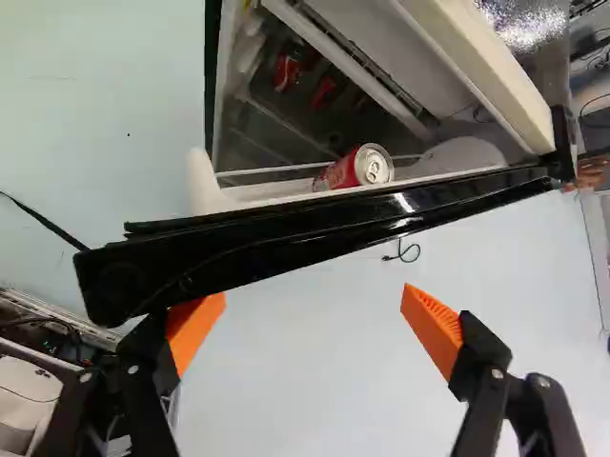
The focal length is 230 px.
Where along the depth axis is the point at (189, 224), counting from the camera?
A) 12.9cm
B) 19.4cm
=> A) 12.9cm
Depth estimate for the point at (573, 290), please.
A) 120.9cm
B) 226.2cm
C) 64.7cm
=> B) 226.2cm
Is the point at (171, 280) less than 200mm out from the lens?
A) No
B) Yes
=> B) Yes
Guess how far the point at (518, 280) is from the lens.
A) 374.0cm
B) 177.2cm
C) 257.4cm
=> B) 177.2cm
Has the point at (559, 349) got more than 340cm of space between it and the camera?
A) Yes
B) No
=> B) No
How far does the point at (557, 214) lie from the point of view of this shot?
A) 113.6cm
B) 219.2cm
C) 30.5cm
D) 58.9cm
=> B) 219.2cm
